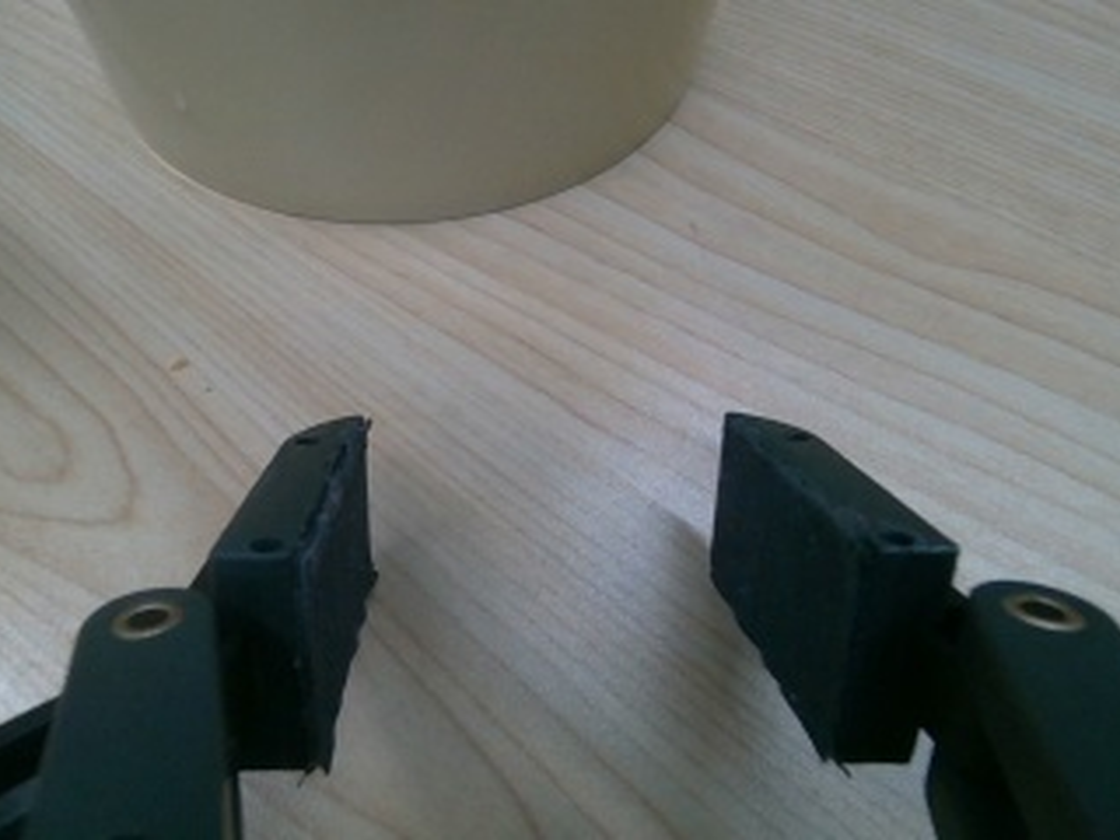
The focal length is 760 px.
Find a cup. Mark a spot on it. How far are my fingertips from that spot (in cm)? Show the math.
Where the fingertips would meet: pixel (538, 463), depth ≈ 11.2 cm
Cup: pixel (341, 110), depth ≈ 12.2 cm
Ahead = object depth − fingertip depth = 12.2 − 11.2 = 1.0 cm
Right of the fingertips ≈ -3.1 cm
Down from the fingertips ≈ -5.6 cm
Straight-line distance = √(ahead² + right² + down²) = √(1.0² + (-3.1)² + (-5.6)²) = 6.5 cm
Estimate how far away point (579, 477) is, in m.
0.117
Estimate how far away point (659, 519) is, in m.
0.113
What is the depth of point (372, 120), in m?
0.124
